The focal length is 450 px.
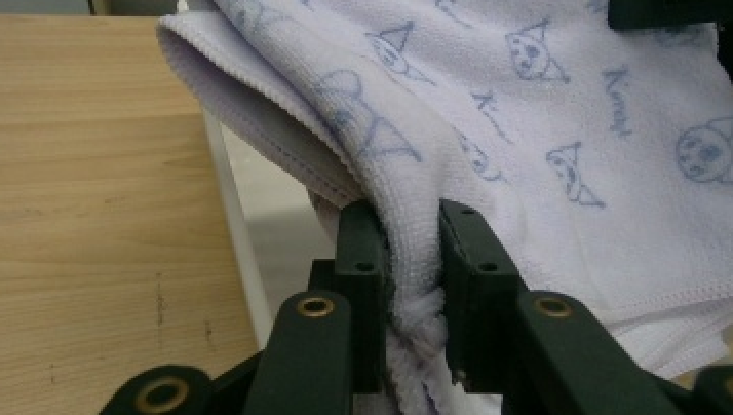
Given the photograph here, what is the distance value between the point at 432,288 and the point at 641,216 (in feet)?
0.42

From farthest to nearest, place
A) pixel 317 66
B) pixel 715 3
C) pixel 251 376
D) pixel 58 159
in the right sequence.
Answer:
pixel 58 159 > pixel 715 3 > pixel 317 66 > pixel 251 376

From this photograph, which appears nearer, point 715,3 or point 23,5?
point 715,3

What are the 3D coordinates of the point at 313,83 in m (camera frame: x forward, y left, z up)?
(0.093, 0.011, 0.026)

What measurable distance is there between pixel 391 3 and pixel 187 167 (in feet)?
0.56

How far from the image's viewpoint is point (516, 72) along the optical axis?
17.6 centimetres

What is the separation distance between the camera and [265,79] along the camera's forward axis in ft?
0.32

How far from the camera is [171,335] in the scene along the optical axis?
204 mm

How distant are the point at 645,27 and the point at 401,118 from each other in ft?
0.43

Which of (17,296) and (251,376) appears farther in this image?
(17,296)

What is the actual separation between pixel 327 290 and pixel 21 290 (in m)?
0.20

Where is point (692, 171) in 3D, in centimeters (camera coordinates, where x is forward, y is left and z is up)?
(18.3, -13.3, 1.5)

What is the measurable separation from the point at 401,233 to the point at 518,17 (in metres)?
0.13

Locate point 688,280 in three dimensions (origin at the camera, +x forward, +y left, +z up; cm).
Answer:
(16.8, -12.1, -2.8)

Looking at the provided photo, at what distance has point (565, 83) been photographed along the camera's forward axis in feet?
0.59

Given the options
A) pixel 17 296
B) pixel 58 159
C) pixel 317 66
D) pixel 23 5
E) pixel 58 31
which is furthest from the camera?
pixel 23 5

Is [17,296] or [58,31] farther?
[58,31]

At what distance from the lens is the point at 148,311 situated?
0.688 ft

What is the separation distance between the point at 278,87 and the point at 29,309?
0.604ft

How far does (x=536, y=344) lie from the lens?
0.210ft

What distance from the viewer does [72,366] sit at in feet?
0.61

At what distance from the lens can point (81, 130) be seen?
0.28m

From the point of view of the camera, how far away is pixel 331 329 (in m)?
0.07
